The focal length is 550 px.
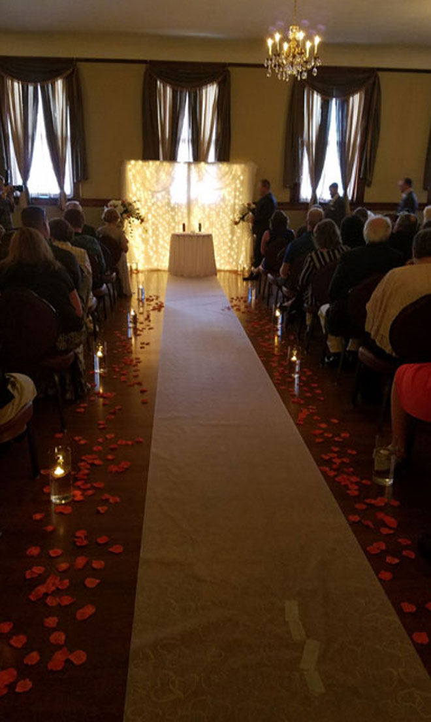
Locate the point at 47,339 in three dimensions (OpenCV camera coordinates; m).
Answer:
(-1.03, -0.13, 3.36)

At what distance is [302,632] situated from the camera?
2031 millimetres

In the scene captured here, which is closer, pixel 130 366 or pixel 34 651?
pixel 34 651

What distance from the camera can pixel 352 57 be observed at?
10617 mm

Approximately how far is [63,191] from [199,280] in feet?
11.0

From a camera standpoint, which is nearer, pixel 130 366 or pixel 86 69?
pixel 130 366

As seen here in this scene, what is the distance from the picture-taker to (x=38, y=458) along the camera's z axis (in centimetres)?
333

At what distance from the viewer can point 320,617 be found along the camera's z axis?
210 cm

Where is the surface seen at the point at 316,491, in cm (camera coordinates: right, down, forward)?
(55, 71, 300)

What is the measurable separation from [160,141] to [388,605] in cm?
1017

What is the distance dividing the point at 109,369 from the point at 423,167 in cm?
922

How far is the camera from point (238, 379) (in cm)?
476

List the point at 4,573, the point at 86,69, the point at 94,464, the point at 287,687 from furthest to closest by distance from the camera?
the point at 86,69, the point at 94,464, the point at 4,573, the point at 287,687

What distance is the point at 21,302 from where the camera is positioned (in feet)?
10.6

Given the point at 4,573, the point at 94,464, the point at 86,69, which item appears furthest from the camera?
the point at 86,69

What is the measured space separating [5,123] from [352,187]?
6918 mm

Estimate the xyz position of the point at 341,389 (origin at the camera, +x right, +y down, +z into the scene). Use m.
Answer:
(1.06, 0.24, 4.60)

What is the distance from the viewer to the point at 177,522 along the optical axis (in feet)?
8.82

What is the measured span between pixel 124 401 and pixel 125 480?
49.0 inches

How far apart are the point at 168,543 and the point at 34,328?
61.3 inches

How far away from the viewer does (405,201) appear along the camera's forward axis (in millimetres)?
10320

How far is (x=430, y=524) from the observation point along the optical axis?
273 centimetres

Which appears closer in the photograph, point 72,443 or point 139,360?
point 72,443
